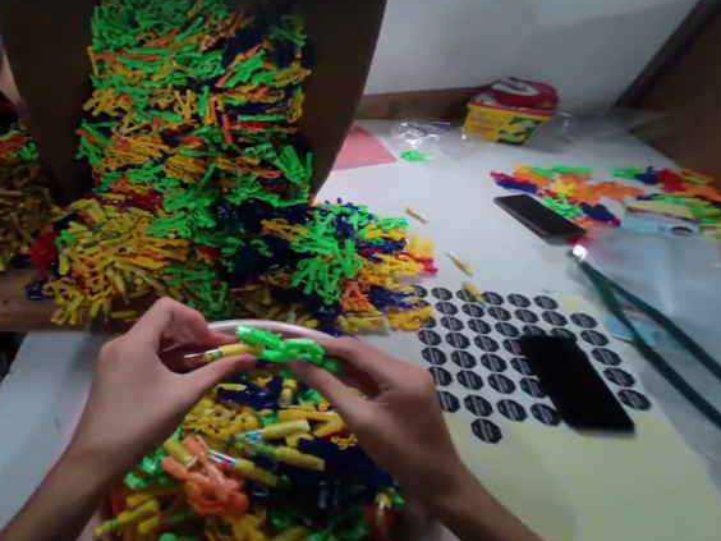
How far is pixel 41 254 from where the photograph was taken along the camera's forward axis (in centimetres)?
54.1

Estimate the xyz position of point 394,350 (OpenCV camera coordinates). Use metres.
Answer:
(0.037, 0.145, 0.649)

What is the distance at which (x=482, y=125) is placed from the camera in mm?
1165

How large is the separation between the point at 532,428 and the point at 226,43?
94.0cm

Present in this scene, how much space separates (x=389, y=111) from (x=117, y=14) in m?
0.790

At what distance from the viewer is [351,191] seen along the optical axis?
2.985 feet

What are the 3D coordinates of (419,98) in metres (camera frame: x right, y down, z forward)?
(0.168, -0.648, 1.164)

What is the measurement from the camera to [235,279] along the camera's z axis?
599mm

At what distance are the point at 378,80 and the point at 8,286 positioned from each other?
1110mm

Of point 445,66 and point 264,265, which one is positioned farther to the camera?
point 445,66

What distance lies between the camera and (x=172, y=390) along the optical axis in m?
0.246

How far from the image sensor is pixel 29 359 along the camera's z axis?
1.588ft

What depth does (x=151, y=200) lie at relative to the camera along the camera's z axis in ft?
2.082

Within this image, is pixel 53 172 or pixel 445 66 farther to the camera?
pixel 445 66

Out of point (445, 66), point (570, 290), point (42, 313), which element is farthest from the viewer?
point (445, 66)

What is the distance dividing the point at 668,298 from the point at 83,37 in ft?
3.763

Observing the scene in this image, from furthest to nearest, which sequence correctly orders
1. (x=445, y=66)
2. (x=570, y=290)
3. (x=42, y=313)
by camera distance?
(x=445, y=66) > (x=570, y=290) > (x=42, y=313)

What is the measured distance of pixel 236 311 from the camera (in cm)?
60.4

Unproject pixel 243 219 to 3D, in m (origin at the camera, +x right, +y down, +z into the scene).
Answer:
(-0.195, -0.114, 0.665)

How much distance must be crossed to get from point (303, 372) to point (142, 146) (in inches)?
24.71

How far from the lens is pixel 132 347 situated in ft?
0.780

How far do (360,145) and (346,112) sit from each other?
47.6cm

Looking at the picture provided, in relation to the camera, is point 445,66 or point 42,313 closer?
point 42,313
